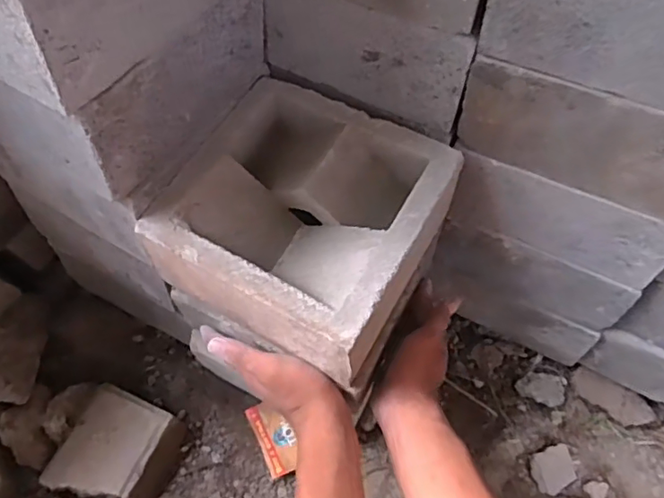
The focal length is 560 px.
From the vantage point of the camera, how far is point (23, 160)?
0.469 meters

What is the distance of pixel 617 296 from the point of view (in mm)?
549

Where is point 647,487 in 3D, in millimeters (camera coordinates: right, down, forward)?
(362, 274, 678)

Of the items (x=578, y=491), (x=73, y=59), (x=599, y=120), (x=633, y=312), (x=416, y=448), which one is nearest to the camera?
(x=73, y=59)

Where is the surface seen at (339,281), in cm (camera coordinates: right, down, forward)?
(0.5, 2.4, 42.7)

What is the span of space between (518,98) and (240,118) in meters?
0.232

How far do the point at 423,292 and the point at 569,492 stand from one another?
0.967 ft

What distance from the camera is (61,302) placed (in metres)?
0.731

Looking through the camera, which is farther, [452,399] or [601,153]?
[452,399]

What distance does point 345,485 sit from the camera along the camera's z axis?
0.422 m

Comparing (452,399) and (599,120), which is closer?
(599,120)

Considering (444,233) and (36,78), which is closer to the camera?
(36,78)

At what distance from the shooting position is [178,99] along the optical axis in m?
0.425

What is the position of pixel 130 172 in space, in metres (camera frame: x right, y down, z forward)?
(-0.155, -0.059, 0.419)

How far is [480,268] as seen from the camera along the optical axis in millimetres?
631

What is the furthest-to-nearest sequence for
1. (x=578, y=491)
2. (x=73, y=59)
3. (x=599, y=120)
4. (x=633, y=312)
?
(x=578, y=491), (x=633, y=312), (x=599, y=120), (x=73, y=59)

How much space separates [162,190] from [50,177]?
0.339 feet

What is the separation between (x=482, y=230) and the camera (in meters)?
0.574

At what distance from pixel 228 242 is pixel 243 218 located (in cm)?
2.5

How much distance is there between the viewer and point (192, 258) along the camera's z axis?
429 mm

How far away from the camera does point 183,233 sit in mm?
436

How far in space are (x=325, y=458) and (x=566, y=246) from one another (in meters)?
0.293

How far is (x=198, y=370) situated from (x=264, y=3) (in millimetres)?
433
